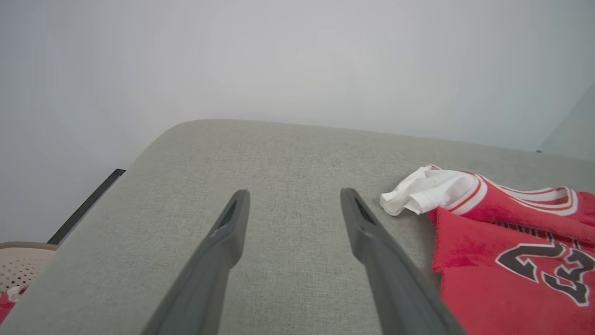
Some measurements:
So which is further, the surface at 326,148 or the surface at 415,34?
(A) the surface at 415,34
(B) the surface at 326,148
A
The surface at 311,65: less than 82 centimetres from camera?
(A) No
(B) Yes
B
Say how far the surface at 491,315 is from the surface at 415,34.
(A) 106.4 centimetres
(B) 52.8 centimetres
B
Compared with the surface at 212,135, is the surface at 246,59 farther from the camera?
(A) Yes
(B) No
A
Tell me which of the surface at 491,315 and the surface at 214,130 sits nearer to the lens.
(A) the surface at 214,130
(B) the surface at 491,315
B
